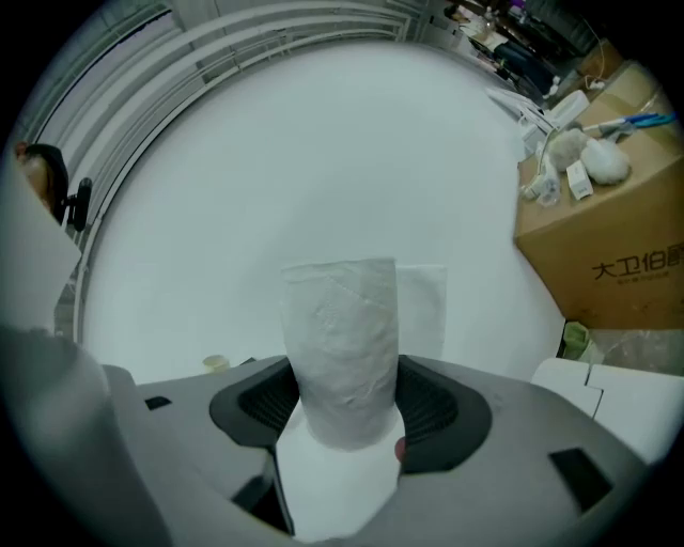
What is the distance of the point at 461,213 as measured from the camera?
41.9cm

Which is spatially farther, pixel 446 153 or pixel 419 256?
pixel 446 153

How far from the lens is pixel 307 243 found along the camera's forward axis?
384 millimetres

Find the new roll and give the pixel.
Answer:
(345, 352)

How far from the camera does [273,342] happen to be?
0.344 metres

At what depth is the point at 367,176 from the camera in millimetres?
425

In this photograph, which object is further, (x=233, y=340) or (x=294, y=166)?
(x=294, y=166)

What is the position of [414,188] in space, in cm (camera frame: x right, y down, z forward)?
(21.1, -25.1, 42.4)

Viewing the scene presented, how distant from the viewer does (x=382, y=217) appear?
0.403 meters

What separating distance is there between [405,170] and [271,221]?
42.6 cm

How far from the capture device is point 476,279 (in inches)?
15.16

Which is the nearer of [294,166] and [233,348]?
[233,348]

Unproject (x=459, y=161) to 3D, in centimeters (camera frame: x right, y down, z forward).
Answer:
(44.0, -42.2, 46.1)

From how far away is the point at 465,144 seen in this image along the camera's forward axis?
1.597ft

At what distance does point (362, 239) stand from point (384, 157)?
0.303 m

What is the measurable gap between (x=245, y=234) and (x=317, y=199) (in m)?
0.216

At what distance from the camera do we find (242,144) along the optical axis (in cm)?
45.0

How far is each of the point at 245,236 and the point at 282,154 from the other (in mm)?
300
